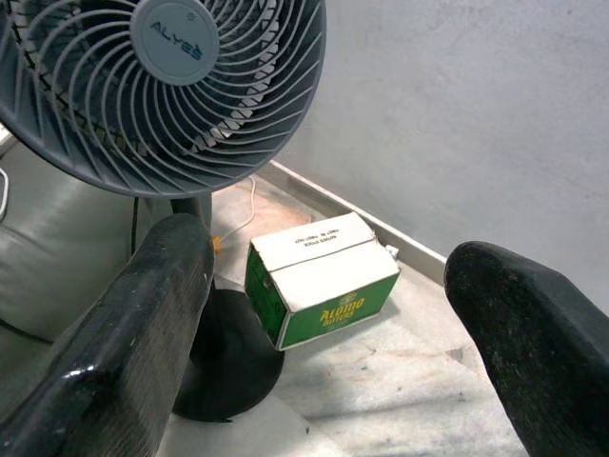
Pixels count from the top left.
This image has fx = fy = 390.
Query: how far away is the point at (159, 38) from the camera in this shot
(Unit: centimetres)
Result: about 25.8 cm
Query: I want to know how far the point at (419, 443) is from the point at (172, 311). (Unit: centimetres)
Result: about 86.6 cm
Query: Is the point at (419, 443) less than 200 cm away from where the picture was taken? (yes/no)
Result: yes
